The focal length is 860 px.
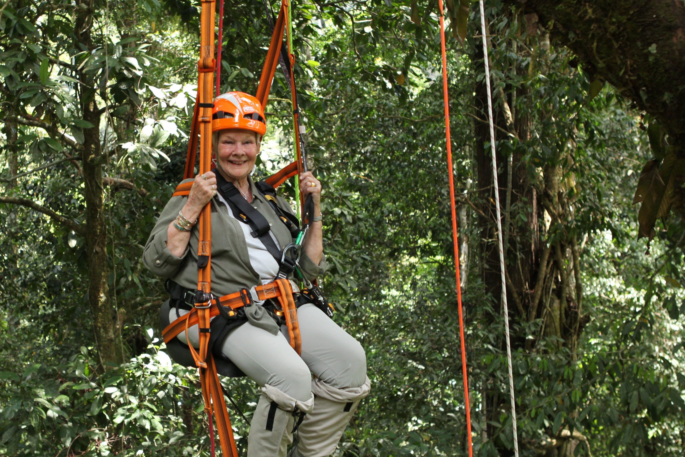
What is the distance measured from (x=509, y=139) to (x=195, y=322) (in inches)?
119

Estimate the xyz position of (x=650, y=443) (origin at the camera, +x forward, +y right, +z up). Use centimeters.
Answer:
(521, 174, -122)

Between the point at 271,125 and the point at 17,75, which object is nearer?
the point at 17,75

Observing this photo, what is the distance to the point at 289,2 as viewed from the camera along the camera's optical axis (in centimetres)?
331

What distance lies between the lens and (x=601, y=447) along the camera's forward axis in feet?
23.6

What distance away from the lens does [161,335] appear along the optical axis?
13.7 feet

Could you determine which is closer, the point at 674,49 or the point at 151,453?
the point at 674,49

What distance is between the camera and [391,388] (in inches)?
235

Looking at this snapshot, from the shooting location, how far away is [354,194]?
6.12 m

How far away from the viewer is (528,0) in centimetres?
167

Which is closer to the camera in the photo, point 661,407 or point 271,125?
point 661,407

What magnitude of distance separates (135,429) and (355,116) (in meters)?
2.89

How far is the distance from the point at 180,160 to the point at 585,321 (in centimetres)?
270

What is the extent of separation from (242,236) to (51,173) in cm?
384

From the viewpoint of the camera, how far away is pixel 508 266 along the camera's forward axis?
5592 mm

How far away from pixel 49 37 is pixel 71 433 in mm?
2000

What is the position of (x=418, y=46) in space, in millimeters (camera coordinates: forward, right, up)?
(5040, 437, 1063)

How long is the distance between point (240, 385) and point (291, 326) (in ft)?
7.48

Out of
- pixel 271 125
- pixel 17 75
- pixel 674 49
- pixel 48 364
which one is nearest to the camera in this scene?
pixel 674 49

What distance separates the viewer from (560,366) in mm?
4970

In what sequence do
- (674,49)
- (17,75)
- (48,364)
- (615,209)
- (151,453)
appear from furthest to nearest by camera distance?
(615,209) > (48,364) > (151,453) > (17,75) > (674,49)

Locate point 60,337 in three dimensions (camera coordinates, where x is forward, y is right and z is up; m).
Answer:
(5.95, -1.99, -0.77)

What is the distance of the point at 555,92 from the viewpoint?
4.80 metres
